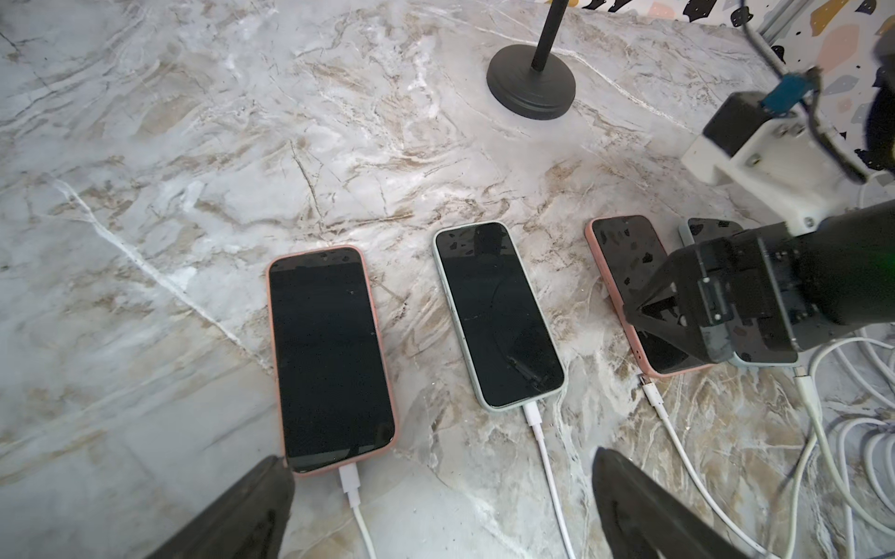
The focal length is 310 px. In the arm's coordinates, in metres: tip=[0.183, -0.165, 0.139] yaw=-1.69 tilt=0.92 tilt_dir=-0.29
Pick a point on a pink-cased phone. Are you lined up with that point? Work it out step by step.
Pink-cased phone: pixel (355, 459)
Where the gripper would land if lowered straight down: (403, 455)
Error right in the picture ≈ -0.030 m
Error up in the picture ≈ -0.001 m
Picture right, in the arm's axes = (cos(yaw), sin(yaw)) = (cos(-1.69), sin(-1.69)) = (-0.119, -0.993)
Picture up, in the arm's axes = (-sin(yaw), cos(yaw)) = (0.993, -0.119)
Move = error right × picture right + error up × picture up = -0.030 × (-0.119, -0.993) + (-0.001) × (0.993, -0.119) = (0.003, 0.030) m
Target = tip + move = (0.183, -0.165) + (0.003, 0.030) = (0.186, -0.135) m
Length of the move = √(0.003² + 0.030²) = 0.030 m
Lined up (within 0.02 m)? 0.030 ≥ 0.02, so no
